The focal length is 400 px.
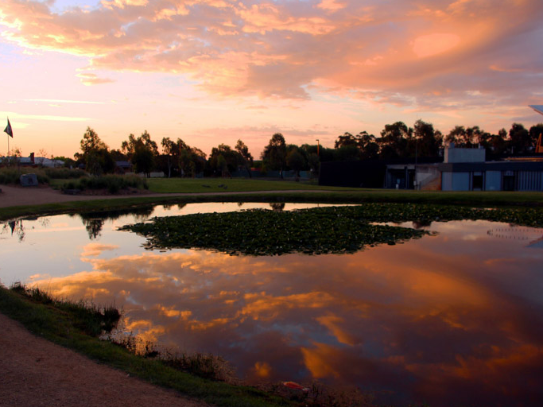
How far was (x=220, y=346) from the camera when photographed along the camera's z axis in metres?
6.79

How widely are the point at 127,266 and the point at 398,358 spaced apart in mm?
8387

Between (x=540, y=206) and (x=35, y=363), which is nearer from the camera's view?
(x=35, y=363)

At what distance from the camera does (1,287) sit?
30.7 feet

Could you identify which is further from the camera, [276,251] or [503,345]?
[276,251]

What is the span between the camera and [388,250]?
45.2 feet

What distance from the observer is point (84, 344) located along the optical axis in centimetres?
633

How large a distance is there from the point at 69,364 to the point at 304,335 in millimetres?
3678

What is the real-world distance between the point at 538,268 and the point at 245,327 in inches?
345

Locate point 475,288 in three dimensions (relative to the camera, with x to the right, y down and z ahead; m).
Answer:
(4.84, 2.03, 9.46)

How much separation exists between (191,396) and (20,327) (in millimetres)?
3786

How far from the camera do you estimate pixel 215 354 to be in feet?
21.4

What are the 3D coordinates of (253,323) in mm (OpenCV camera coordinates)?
(-342, 2268, 7621)

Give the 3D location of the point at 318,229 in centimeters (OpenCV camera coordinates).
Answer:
(197, 108, 1684)

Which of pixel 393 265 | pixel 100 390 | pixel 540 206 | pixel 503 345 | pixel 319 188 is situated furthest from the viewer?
pixel 319 188

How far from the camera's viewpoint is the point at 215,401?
4852 mm

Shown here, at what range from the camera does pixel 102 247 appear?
14796 mm

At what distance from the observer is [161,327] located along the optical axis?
7.58 m

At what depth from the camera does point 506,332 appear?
279 inches

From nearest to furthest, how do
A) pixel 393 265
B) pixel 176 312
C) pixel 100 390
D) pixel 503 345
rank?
pixel 100 390
pixel 503 345
pixel 176 312
pixel 393 265

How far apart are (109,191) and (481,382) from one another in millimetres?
32553

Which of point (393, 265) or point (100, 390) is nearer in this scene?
point (100, 390)

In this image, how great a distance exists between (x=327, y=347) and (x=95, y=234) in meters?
14.0
